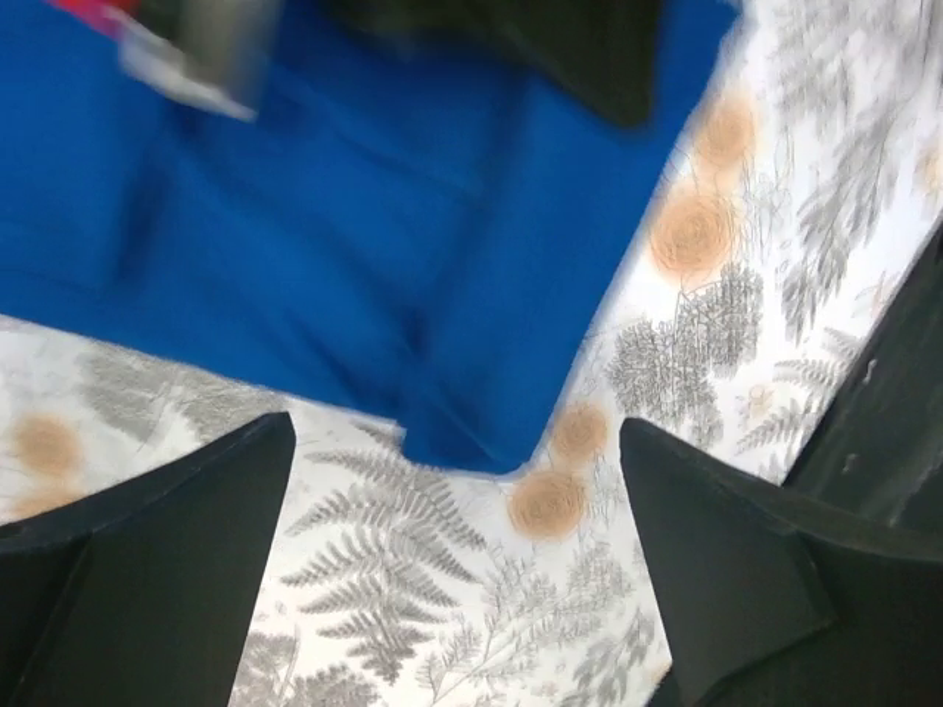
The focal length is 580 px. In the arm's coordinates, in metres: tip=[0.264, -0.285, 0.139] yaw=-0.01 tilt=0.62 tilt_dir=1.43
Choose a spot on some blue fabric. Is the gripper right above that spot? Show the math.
Blue fabric: pixel (398, 246)
Spot straight below the gripper: (436, 346)
Gap right in the image: about -0.014 m
Gap up in the image: about 0.039 m
Image right, in the arm's axes = (cos(yaw), sin(yaw)) = (cos(-0.01), sin(-0.01)) = (1.000, -0.010)
Image up, in the arm's axes = (-sin(yaw), cos(yaw)) = (0.010, 1.000)
Move = gap right * image right + gap up * image up = -0.014 * (1.000, -0.010) + 0.039 * (0.010, 1.000) = (-0.014, 0.039) m
Target = tip + move = (0.264, -0.285) + (-0.014, 0.039) = (0.250, -0.246) m
Length of the move = sqrt((-0.014)^2 + 0.039^2) = 0.041 m
Lined up (within 0.02 m)? 0.041 >= 0.02, so no
